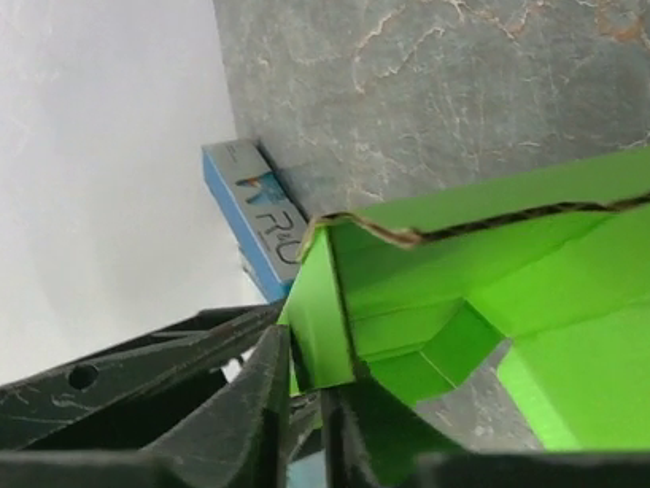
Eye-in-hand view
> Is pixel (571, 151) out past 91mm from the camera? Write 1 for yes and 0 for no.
1
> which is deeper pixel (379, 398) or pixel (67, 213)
Pixel (67, 213).
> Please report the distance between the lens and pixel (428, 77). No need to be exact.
276mm.
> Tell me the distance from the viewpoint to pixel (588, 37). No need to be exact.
188mm.
